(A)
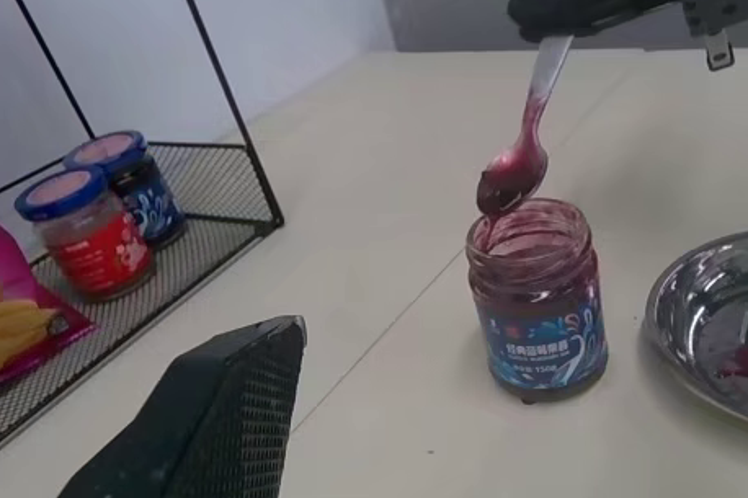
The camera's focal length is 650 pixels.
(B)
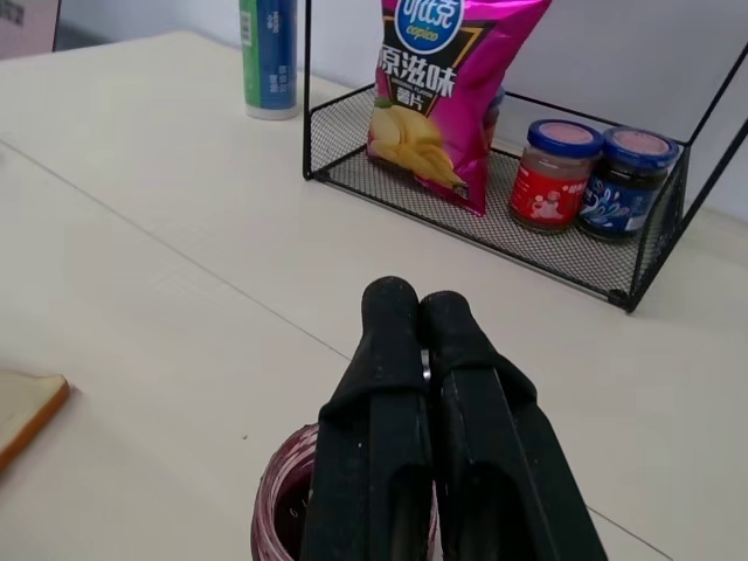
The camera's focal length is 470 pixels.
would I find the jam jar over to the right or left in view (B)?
right
